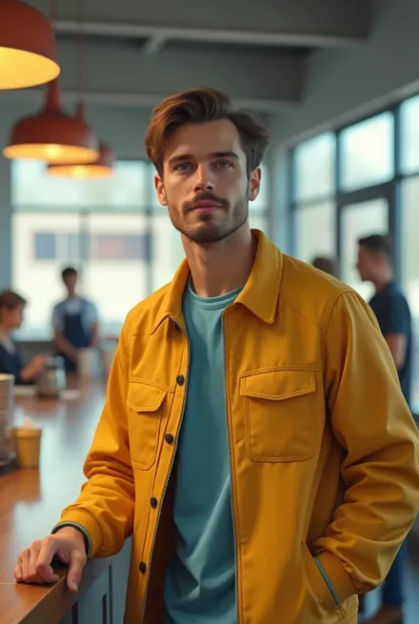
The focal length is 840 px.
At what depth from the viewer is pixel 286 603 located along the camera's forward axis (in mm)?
1378

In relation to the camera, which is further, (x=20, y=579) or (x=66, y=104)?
(x=66, y=104)

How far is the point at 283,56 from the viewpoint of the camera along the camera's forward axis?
7717 mm

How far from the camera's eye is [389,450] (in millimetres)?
1436

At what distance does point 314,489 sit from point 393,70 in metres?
4.74

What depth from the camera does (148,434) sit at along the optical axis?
1568mm

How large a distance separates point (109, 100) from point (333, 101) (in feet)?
6.50

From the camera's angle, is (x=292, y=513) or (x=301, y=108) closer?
(x=292, y=513)

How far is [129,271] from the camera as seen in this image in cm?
941

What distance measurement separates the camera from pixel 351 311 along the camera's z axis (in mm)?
1453

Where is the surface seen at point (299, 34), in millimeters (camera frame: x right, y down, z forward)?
(612, -1883, 5736)

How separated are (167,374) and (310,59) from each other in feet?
20.8

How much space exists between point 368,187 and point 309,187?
5.74 ft

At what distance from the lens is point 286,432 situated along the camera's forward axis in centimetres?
142

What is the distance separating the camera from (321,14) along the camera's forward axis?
5779mm

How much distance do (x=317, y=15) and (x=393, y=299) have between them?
2.71m

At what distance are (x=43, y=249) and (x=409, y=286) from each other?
4.77m

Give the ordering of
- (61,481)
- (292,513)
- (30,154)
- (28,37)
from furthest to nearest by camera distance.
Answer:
(30,154) > (61,481) > (28,37) > (292,513)

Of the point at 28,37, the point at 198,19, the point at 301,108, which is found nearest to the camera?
the point at 28,37

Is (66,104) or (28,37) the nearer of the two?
(28,37)

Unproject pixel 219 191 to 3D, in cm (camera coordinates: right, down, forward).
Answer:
(2, -21, 151)

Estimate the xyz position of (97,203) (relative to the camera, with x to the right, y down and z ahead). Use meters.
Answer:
(-1.23, -1.20, 9.30)

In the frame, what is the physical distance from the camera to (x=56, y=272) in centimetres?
940
